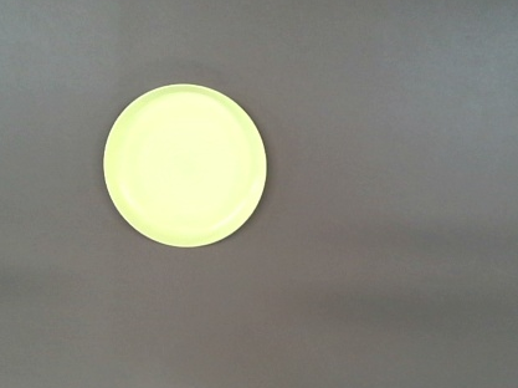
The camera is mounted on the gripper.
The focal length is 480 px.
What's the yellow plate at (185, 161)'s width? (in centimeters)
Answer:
18.5 centimeters.
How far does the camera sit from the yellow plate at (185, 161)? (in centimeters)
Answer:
55.8 centimeters.
